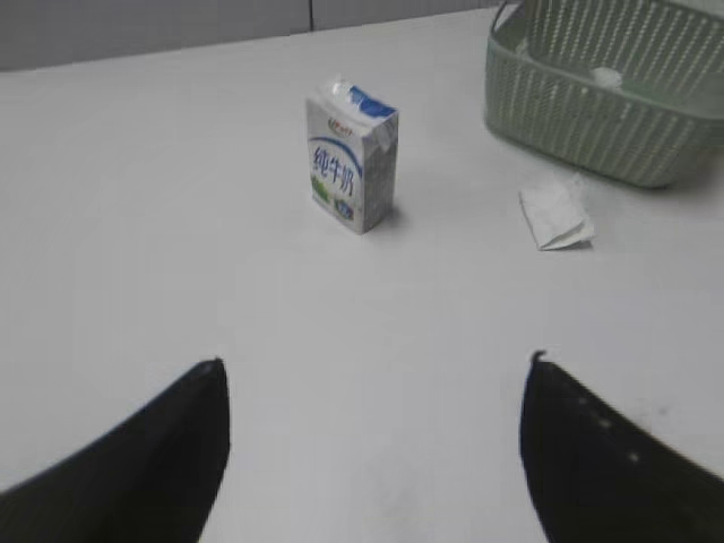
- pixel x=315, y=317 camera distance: 16.4 inches
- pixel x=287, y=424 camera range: 14.4 inches
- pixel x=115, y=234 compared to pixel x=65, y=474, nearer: pixel x=65, y=474
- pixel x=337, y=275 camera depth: 17.3 inches
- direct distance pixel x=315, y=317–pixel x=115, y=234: 7.4 inches
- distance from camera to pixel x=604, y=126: 17.7 inches
